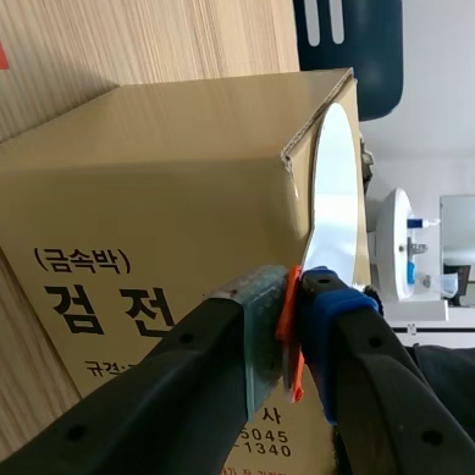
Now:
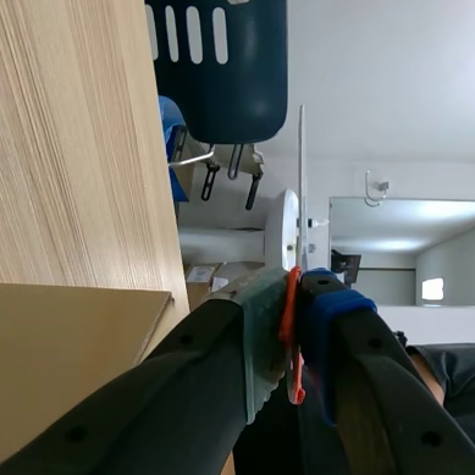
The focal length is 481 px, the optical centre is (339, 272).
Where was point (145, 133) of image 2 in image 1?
[282, 48]
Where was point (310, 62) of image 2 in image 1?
[420, 54]
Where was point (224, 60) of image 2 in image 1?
[340, 40]
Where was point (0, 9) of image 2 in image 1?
out of view
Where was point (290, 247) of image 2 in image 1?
[401, 247]
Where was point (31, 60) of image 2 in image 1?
out of view
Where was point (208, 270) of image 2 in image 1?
hidden
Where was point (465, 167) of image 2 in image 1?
out of view
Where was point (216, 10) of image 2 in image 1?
out of view
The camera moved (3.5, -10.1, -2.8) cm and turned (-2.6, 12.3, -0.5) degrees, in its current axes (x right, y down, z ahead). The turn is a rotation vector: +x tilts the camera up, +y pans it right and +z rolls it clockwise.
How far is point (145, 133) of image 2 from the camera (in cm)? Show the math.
In image 1: (282, 48)
Lens distortion: small
Corrected for the turn = (282, 48) rotated by (2.6, -12.3, 0.5) degrees = (172, 7)
Disparity in y = 7 − 133 = -126 px
Pixels from centre = 7 − 272 = -265 px
Depth = (focal length × move down − pixels from centre × move ahead) / disparity = (481 × (-10.1) − (-265) × (-2.8)) / (-126) = (-4858.1 − 742) / (-126) = -5600.1 / (-126) = 44.4 cm
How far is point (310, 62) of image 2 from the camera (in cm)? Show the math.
In image 1: (420, 54)
Lens distortion: small
Corrected for the turn = (420, 54) rotated by (2.6, -12.3, 0.5) degrees = (319, 30)
Disparity in y = 30 − 62 = -32 px
Pixels from centre = 30 − 272 = -242 px
Depth = (focal length × move down − pixels from centre × move ahead) / disparity = (481 × (-10.1) − (-242) × (-2.8)) / (-32) = (-4858.1 − 677.6) / (-32) = -5535.7 / (-32) = 173.0 cm
